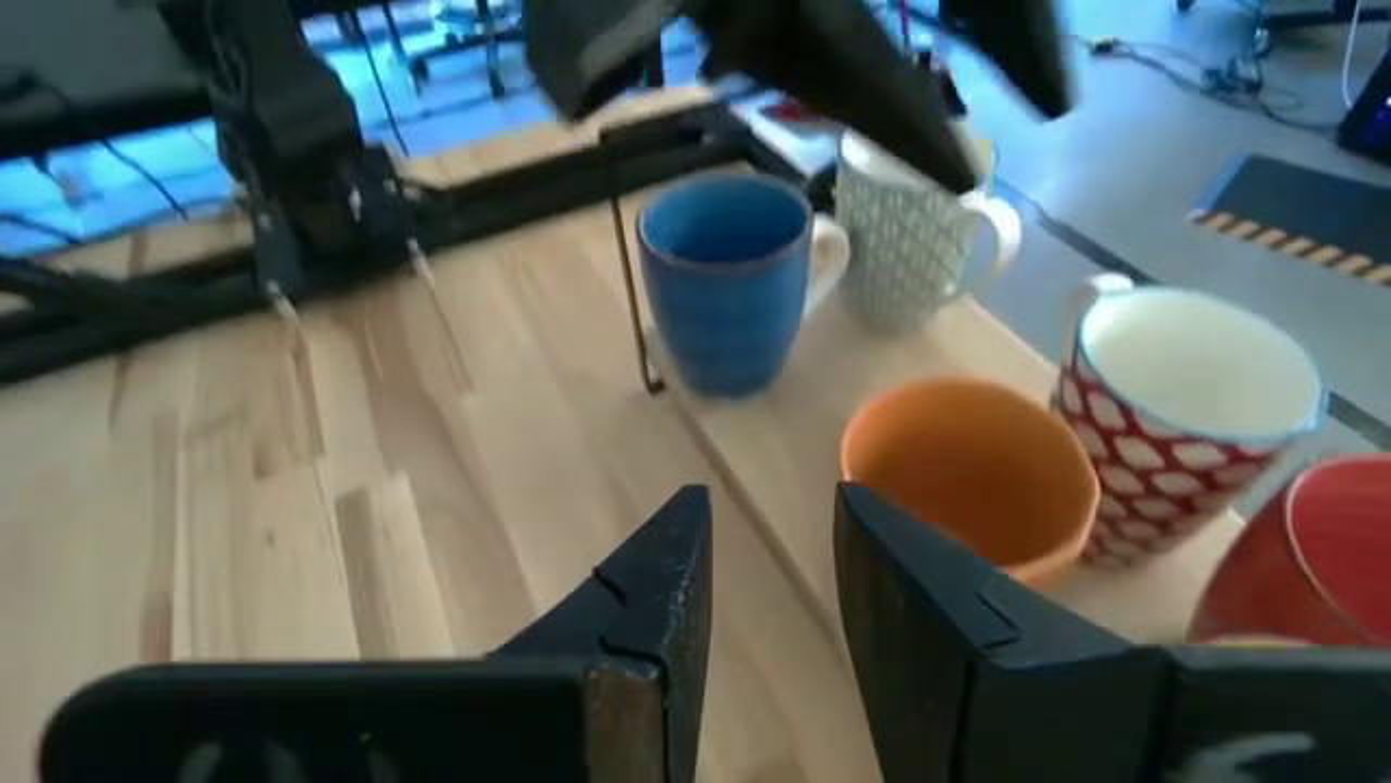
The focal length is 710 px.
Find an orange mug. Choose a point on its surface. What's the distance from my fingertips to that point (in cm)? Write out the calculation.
Where the fingertips would meet: at (777, 512), depth: about 10.9 cm
Orange mug: at (963, 453), depth: about 29.0 cm
Forward = object depth - fingertip depth = 29.0 - 10.9 = 18.1 cm
Right of the fingertips: about 9.4 cm
Down from the fingertips: about 0.7 cm
Distance = sqrt(forward^2 + right^2 + down^2) = sqrt(18.1^2 + 9.4^2 + 0.7^2) = 20.4 cm
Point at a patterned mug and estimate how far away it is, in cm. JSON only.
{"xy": [1189, 394], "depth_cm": 25.1}
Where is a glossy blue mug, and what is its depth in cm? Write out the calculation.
Location: (731, 229)
Opposite edges: (669, 354), (781, 182)
Span in the image = sqrt((781 - 669)^2 + (354 - 182)^2) = 205 px
Physical span: about 10.6 cm
Depth = focal length * physical span / span in the image = 710 * 10.6 / 205 = 36.7 cm
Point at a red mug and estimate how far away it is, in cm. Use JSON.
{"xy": [1300, 579], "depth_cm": 20.3}
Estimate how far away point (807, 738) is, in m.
0.32
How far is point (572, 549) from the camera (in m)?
0.39
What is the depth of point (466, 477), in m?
0.43
